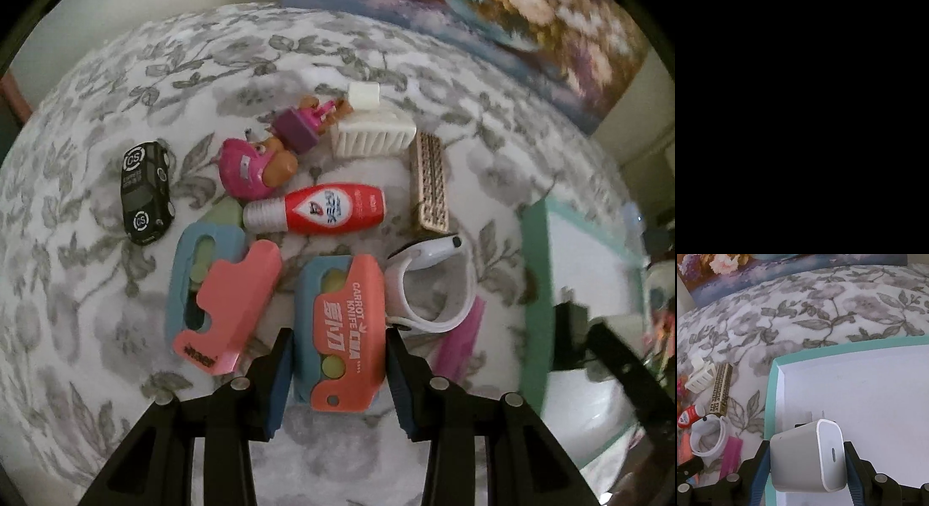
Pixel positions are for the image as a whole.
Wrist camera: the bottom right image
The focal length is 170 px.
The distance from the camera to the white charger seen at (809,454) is 8.5 cm.
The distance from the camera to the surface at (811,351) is 18.8 cm.
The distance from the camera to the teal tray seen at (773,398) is 17.9 cm.
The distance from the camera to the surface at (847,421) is 16.6 cm.
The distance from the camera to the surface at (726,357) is 26.6 cm.
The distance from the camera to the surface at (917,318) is 21.3 cm.
